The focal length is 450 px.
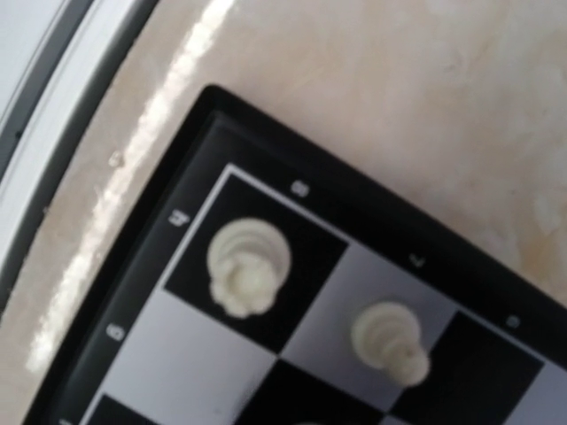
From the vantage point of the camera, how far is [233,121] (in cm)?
9.9

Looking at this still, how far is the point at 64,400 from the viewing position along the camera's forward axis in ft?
0.338

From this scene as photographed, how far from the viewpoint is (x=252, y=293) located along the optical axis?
0.252 ft

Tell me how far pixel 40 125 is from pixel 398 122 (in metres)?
0.096

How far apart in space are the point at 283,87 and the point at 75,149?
0.058 m

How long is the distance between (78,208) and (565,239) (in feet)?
0.454

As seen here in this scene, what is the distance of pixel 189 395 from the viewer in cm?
10.3

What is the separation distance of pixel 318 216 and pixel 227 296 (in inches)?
1.33

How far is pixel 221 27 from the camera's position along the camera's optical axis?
0.113 metres

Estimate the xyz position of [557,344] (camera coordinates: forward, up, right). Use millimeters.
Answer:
(105, -35, 73)

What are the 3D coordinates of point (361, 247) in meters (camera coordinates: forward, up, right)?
(0.102, -0.008, 0.019)

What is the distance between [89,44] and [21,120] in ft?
0.096

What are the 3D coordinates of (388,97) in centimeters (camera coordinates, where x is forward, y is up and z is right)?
(11.5, 3.0, 2.9)

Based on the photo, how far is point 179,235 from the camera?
0.101m

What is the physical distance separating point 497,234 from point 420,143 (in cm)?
3.4

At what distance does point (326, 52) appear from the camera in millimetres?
114

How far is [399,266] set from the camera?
0.102 meters

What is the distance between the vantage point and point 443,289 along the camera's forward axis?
0.338ft
